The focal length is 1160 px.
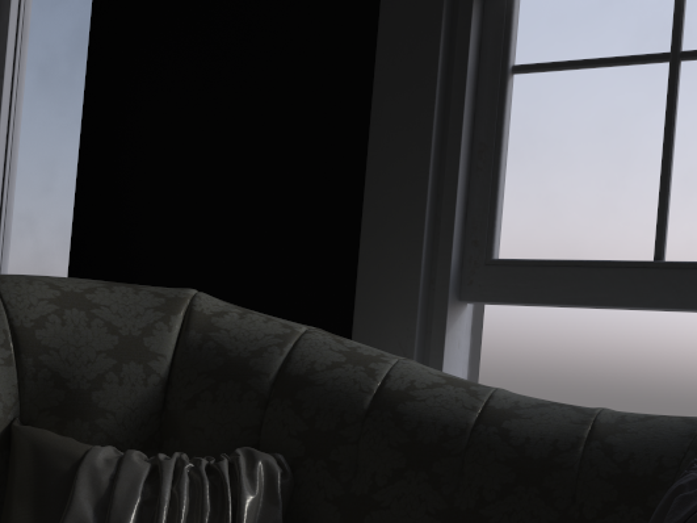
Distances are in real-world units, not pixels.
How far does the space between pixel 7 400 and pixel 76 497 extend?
1.01 feet

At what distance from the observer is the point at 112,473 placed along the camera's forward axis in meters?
1.99

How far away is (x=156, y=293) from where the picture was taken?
238 cm

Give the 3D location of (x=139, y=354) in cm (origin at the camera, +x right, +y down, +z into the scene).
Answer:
(-40, 18, 224)

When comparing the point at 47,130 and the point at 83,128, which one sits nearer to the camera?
the point at 83,128

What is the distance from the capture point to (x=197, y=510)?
196 cm

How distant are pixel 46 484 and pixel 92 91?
1.87m

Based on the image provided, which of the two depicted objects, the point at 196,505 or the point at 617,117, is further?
the point at 617,117

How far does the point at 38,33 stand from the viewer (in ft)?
14.0

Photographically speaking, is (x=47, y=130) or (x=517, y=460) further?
(x=47, y=130)

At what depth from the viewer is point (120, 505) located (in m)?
1.92

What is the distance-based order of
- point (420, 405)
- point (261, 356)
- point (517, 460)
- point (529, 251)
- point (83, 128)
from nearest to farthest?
1. point (517, 460)
2. point (420, 405)
3. point (261, 356)
4. point (529, 251)
5. point (83, 128)

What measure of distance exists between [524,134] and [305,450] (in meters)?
1.02

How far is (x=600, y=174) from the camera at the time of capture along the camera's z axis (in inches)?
104

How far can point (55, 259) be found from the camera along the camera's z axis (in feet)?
13.4

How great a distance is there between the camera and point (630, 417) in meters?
2.00

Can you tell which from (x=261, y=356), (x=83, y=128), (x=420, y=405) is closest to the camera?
(x=420, y=405)

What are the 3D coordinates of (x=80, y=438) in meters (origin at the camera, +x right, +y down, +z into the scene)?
(-0.50, 0.33, 2.17)

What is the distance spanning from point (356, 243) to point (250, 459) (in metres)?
1.03

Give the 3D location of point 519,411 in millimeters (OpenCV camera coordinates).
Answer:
(306, 269, 2069)

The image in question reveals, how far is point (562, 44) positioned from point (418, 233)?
543 mm

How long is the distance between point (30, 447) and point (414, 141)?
3.91 ft

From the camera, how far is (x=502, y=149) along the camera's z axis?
275 cm
